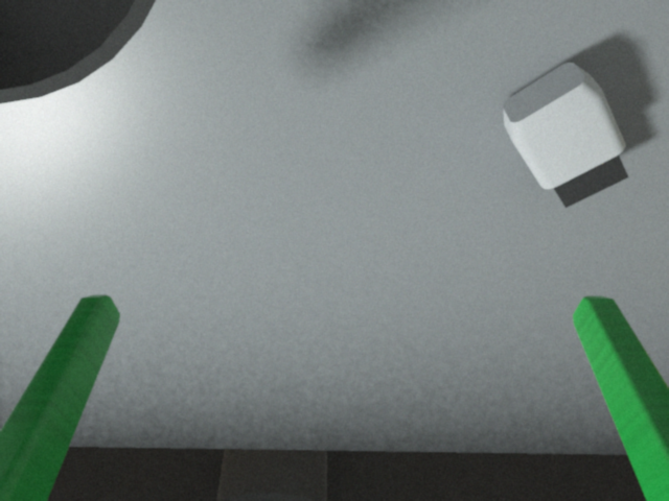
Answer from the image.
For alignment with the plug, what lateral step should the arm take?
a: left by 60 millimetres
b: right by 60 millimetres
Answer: b
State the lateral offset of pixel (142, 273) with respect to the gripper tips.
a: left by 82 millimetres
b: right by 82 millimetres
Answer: a
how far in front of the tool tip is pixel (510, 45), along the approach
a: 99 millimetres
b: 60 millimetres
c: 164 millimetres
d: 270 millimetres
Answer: b
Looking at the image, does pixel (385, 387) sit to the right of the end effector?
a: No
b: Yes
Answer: b
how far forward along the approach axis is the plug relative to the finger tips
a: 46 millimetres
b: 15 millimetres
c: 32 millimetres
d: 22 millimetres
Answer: a
